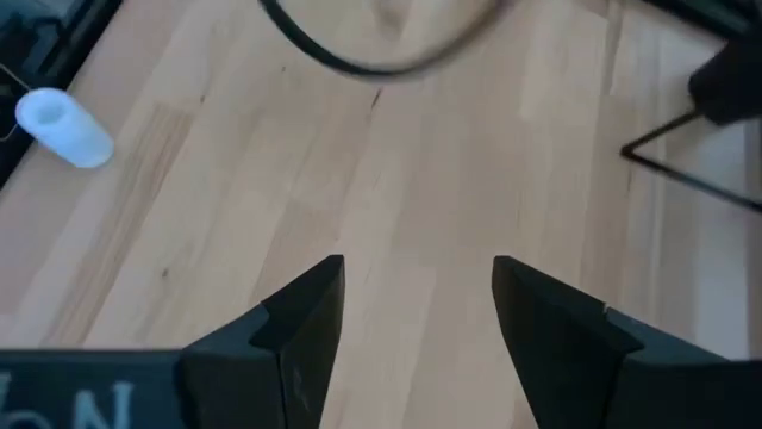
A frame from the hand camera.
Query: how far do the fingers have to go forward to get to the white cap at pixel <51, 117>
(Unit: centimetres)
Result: 15.1
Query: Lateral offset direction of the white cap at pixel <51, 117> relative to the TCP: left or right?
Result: left
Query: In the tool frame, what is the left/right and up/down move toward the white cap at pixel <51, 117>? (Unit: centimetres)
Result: left by 21.9, up by 2.6
